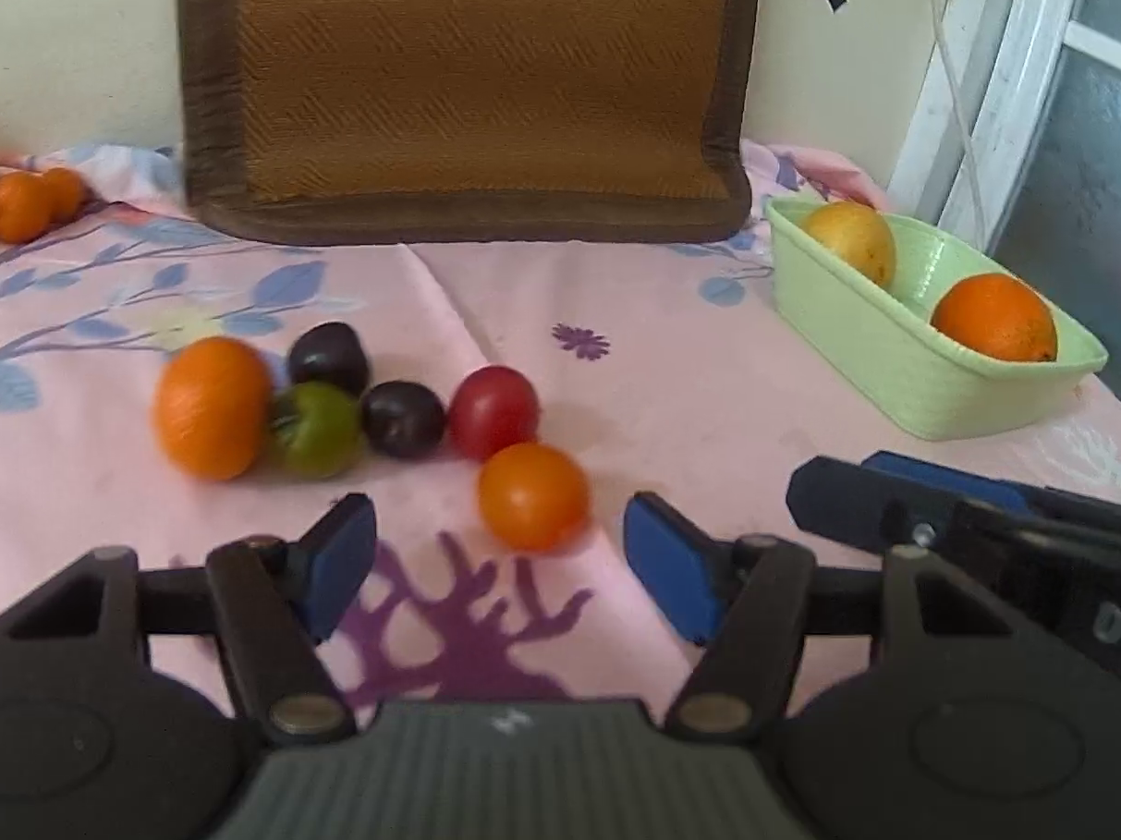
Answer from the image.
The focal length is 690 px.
Prompt: Suppose a hand passes sideways just in front of the lens, blocking the yellow fruit located at (845, 226) earlier than the orange located at (213, 394). From which side, right or left, did it enter?
Response: right

Prompt: Say the orange located at (213, 394) is blown leftward. Does it drift toward the middle or the edge of the image?
Response: the edge

Prompt: Does the yellow fruit located at (845, 226) fall short of being as far from the camera as the orange located at (213, 394)?
Response: no

Prompt: Would the yellow fruit located at (845, 226) mostly fit inside a crop of the image's right half?
Response: yes

